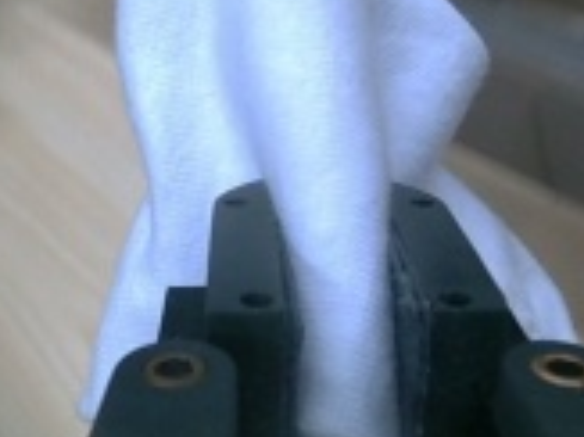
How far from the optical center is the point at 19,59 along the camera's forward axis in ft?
1.10

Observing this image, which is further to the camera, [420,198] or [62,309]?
[62,309]

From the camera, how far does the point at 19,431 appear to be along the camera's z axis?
24.0 centimetres

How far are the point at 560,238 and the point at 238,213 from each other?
0.14 m

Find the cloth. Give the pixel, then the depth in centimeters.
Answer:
[284, 94], 9.4 centimeters

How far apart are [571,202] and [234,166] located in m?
0.13

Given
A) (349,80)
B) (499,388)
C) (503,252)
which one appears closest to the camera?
(499,388)

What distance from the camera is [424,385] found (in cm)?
7.8

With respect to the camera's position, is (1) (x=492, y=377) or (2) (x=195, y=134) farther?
(2) (x=195, y=134)

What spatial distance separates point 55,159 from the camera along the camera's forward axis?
0.30m

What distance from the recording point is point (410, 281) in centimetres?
8.4

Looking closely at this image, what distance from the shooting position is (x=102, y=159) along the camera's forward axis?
0.942 feet

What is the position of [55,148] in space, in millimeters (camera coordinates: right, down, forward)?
(-92, -27, 299)

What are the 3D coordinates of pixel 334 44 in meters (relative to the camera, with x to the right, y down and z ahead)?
(0.005, -0.021, 0.094)

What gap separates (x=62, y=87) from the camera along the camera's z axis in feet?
1.03

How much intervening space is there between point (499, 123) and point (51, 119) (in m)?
0.18

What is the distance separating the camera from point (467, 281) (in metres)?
0.08

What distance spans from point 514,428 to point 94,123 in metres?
0.26
